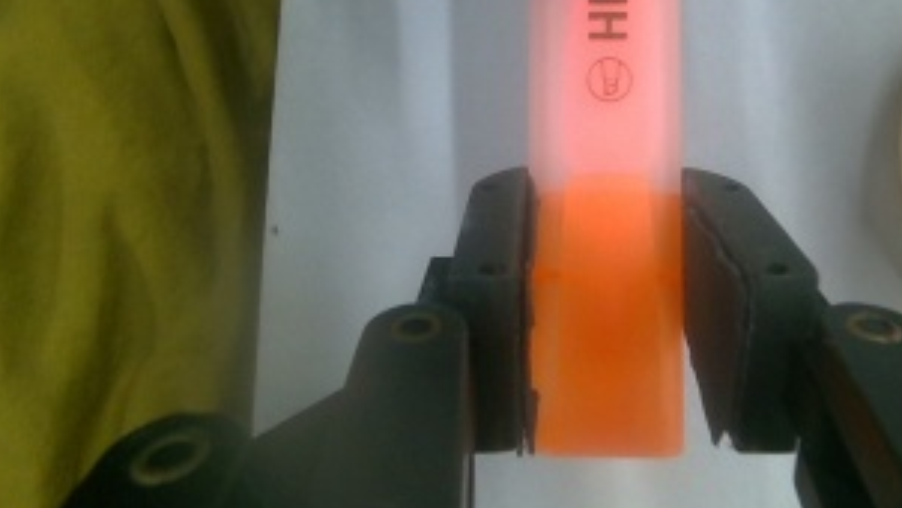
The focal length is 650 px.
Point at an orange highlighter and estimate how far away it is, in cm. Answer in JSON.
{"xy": [604, 339], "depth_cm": 7.9}
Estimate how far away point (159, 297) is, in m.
0.212
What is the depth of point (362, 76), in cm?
15.4
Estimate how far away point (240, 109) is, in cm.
23.5
